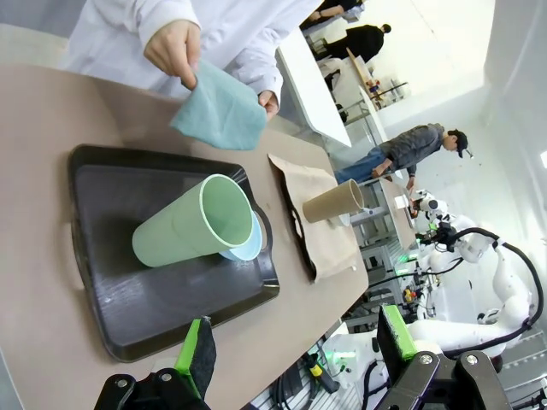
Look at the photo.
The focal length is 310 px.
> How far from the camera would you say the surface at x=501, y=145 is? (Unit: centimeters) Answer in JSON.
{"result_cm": 339.3}
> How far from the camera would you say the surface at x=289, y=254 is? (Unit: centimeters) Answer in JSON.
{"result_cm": 75.6}
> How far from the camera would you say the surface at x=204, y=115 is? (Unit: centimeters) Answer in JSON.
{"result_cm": 42.8}
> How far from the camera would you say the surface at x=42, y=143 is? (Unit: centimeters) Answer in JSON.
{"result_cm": 32.3}
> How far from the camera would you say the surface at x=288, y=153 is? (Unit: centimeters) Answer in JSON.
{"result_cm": 94.3}
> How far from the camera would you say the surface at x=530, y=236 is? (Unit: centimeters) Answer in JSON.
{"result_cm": 317.4}
